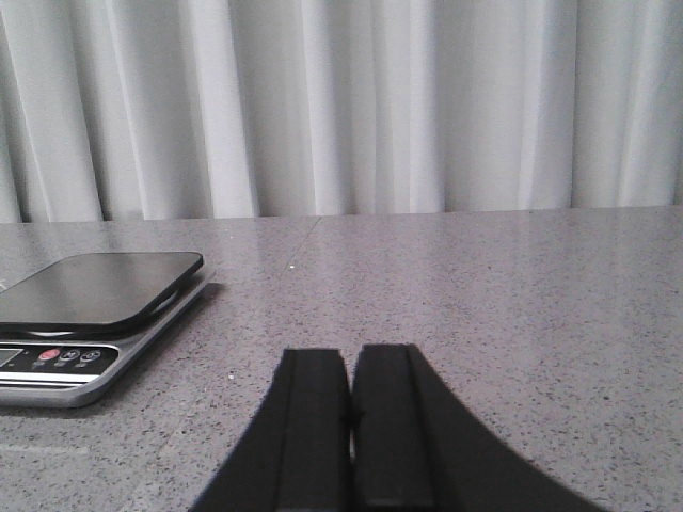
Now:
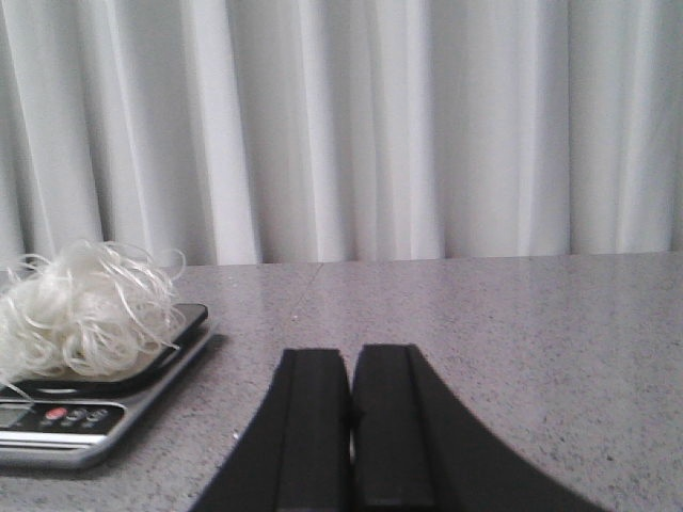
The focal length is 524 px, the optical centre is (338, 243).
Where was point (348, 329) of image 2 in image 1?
[345, 278]
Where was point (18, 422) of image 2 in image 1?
[11, 363]
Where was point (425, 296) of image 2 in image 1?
[423, 247]
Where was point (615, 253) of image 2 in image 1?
[616, 206]
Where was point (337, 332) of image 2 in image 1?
[334, 281]
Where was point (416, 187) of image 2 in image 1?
[416, 138]
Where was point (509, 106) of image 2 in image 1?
[514, 53]
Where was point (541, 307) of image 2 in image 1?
[540, 258]
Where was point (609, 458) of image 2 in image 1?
[606, 397]
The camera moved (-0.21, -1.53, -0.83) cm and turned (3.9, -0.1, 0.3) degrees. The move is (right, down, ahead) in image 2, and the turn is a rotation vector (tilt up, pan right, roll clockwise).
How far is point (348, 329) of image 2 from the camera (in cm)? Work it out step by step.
Same point in image 1: (345, 278)
Lens distortion: small
Corrected for the turn = (345, 278) rotated by (-3.9, 0.1, -0.3) degrees = (346, 314)
Parallax in y = 314 - 329 = -15 px
Pixels from centre = 314 - 243 = 71 px
Depth = (focal length × move down - pixels from centre × move ahead) / parallax = (524 × (-1.53) - 71 × (-0.83)) / (-15) = (-801.72 - (-58.93)) / (-15) = -742.79 / (-15) = 49.5 cm
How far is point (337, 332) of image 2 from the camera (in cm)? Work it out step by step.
Same point in image 1: (334, 281)
Lens distortion: small
Corrected for the turn = (334, 281) rotated by (-3.9, 0.1, -0.3) degrees = (335, 317)
Parallax in y = 317 - 332 = -15 px
Pixels from centre = 317 - 243 = 74 px
Depth = (focal length × move down - pixels from centre × move ahead) / parallax = (524 × (-1.53) - 74 × (-0.83)) / (-15) = (-801.72 - (-61.42)) / (-15) = -740.3 / (-15) = 49.4 cm
